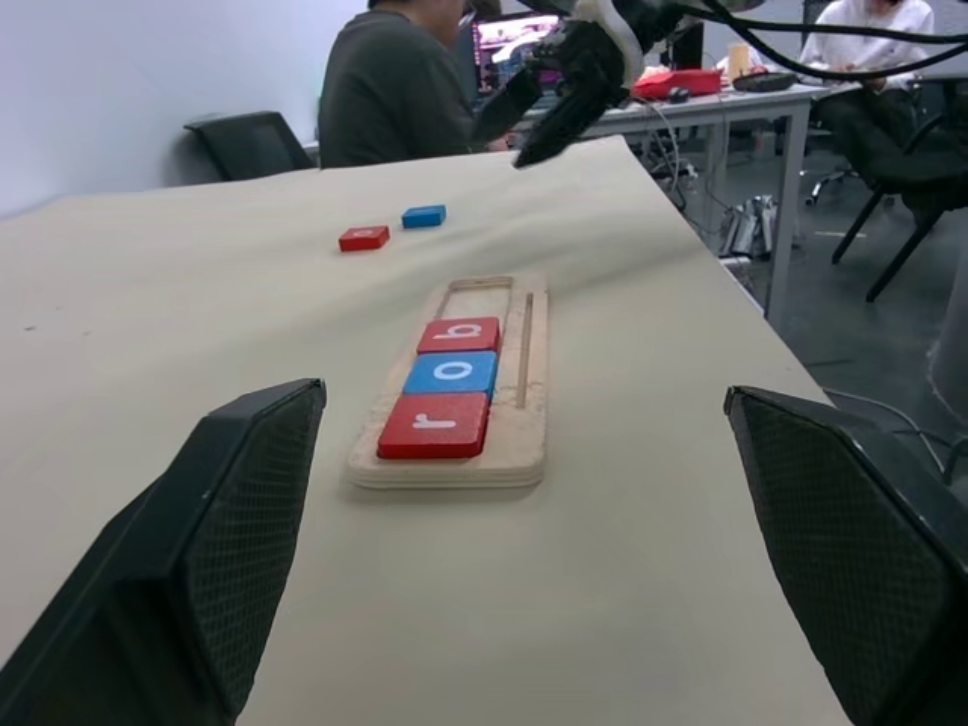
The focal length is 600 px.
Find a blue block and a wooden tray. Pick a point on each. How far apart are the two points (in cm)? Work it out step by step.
Blue block: at (439, 371), depth ≈ 21.5 cm
Wooden tray: at (516, 445), depth ≈ 17.7 cm
Offset across the image ≈ 3.4 cm
Depth offset = 21.5 − 17.7 = 3.8 cm
Straight-line distance = √(offset across the image² + depth offset²) = √(3.4² + 3.8²) = 5.1 cm
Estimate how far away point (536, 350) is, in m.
0.229
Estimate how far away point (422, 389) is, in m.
0.203
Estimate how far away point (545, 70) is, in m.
0.354
